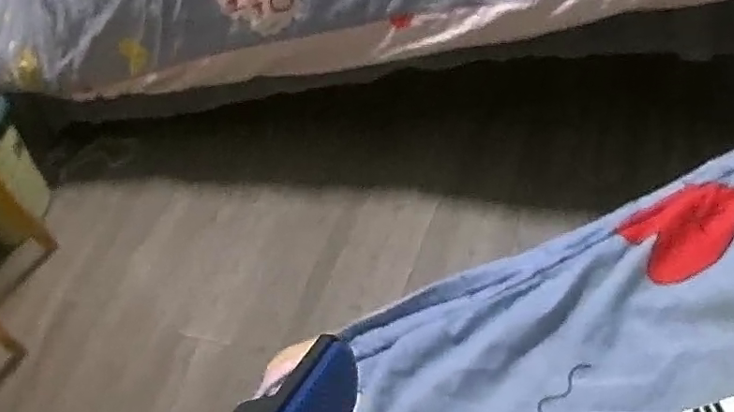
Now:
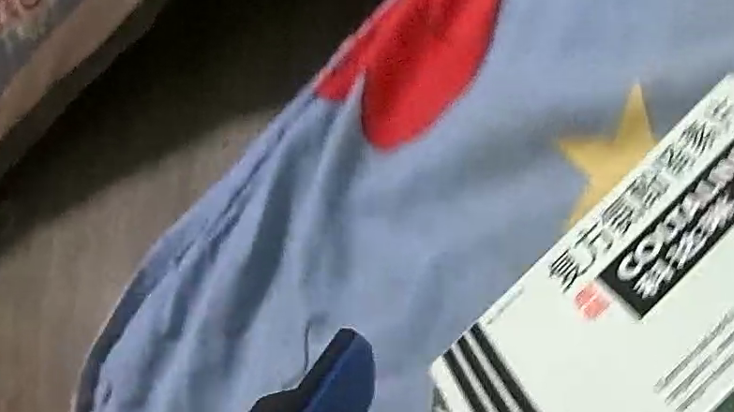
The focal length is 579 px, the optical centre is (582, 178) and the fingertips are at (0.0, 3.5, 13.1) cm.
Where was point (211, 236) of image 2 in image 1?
[513, 290]
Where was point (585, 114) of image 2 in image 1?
out of view
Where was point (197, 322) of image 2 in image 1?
[486, 339]
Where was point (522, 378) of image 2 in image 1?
out of view
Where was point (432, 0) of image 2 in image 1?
[702, 203]
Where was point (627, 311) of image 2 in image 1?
out of view
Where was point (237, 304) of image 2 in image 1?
[526, 339]
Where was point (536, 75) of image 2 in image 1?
out of view
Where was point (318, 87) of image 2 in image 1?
[617, 227]
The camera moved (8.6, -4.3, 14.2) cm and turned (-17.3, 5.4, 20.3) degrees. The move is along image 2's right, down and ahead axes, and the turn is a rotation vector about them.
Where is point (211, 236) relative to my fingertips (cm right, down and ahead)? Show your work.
Match in image 1: (513, 290)
Lens distortion: too large to triangulate
Depth by eye ≈ 20.2 cm
Right of the camera ≈ -15.3 cm
Down from the camera ≈ 2.4 cm
From the fingertips = (right, down, depth) − fingertips = (-15.3, 2.4, 20.2) − (0.0, 3.5, 13.1) = (-15.3, -1.1, 7.1) cm
Would closing now pinch that exact spot? no
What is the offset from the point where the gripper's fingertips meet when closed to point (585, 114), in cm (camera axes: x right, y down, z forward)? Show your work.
Match in image 1: out of view, so can't triangulate
Depth by eye ≈ 19.3 cm
Right of the camera = (x − centre x) × depth / focal length = (585 − 582) × 19.3 / 579 = 0.1 cm
Down from the camera = (y − centre y) × depth / focal length = (114 − 178) × 19.3 / 579 = -2.1 cm
From the fingertips = (right, down, depth) − fingertips = (0.1, -2.1, 19.3) − (0.0, 3.5, 13.1) = (0.1, -5.6, 6.2) cm
Would closing now pinch that exact spot? no
